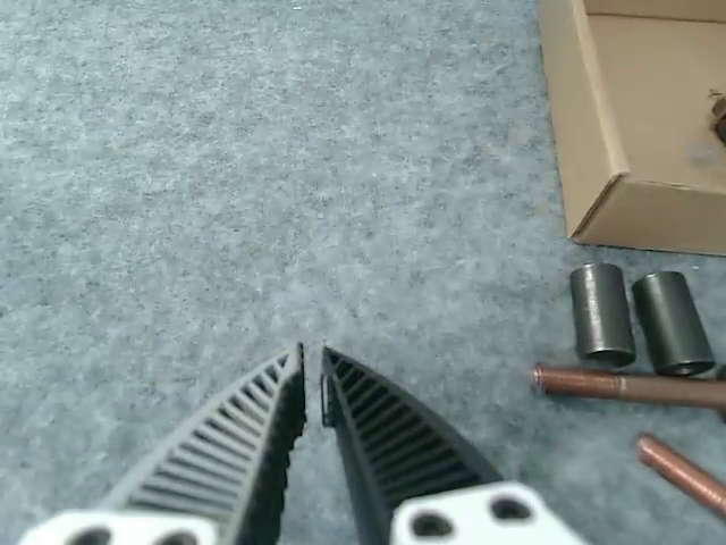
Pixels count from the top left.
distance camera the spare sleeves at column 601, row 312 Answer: About 17cm from the camera.
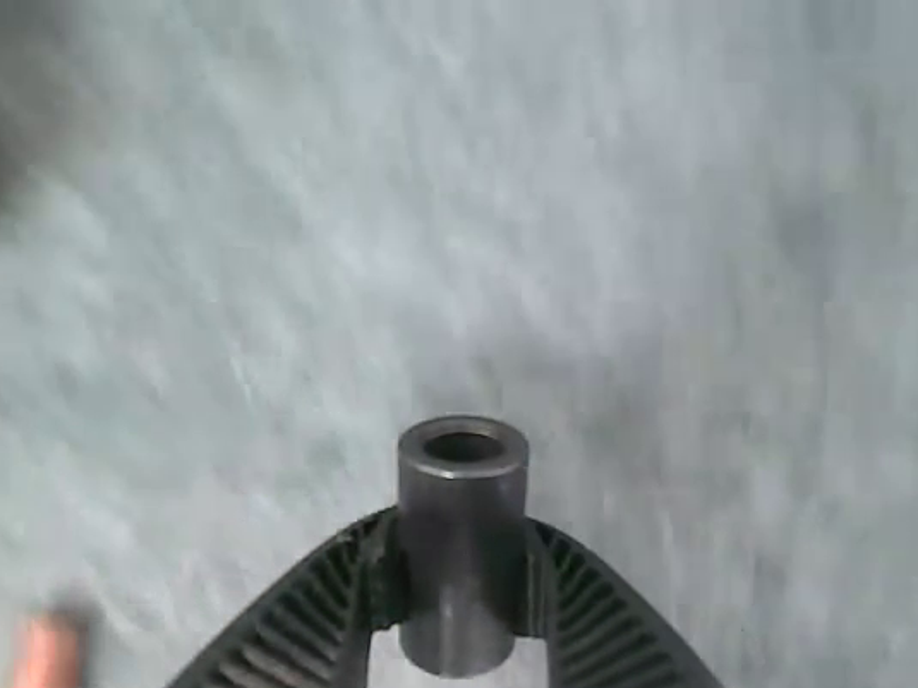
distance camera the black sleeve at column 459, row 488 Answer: About 11cm from the camera.
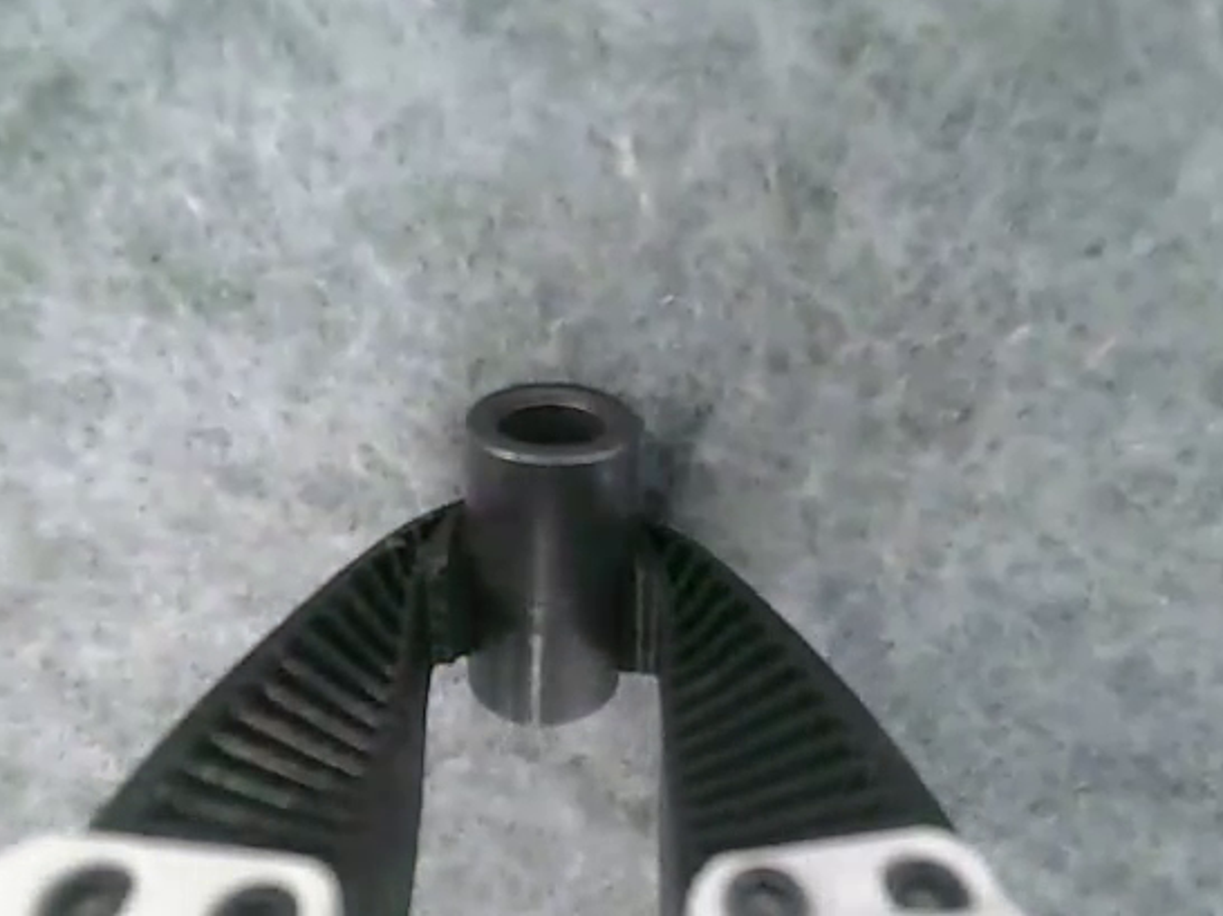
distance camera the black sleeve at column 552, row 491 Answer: About 10cm from the camera.
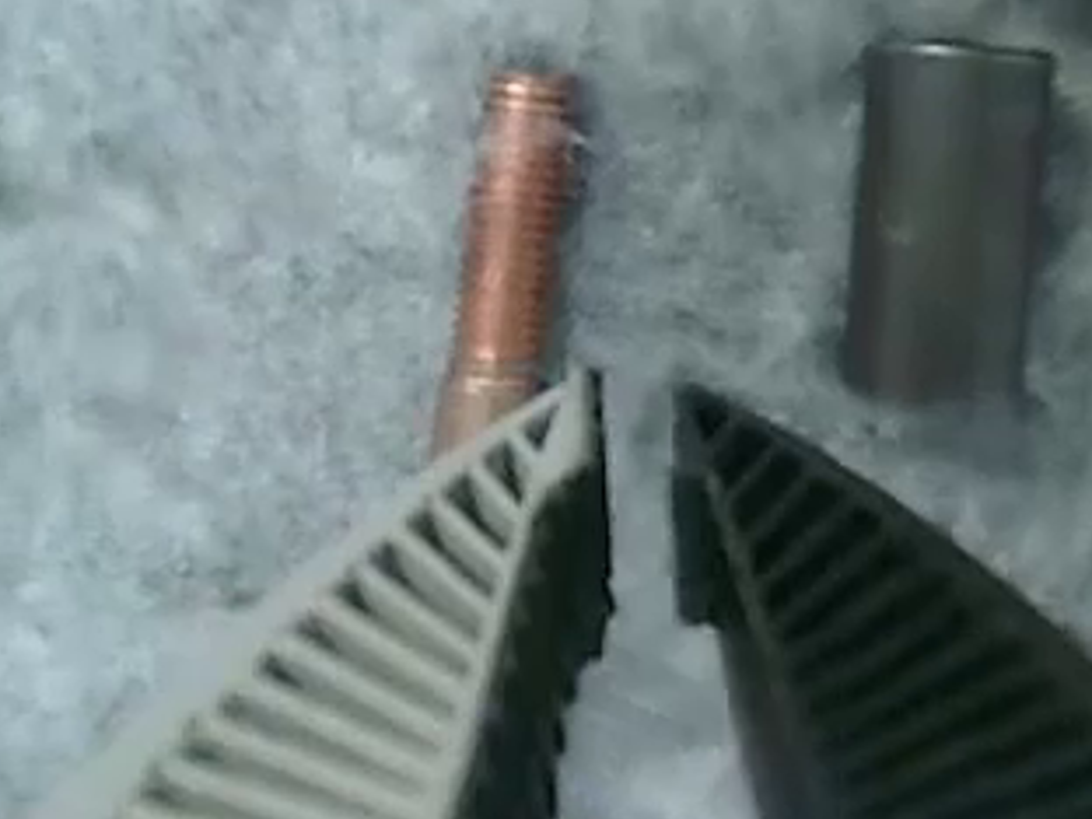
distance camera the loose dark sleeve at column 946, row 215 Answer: About 15cm from the camera.
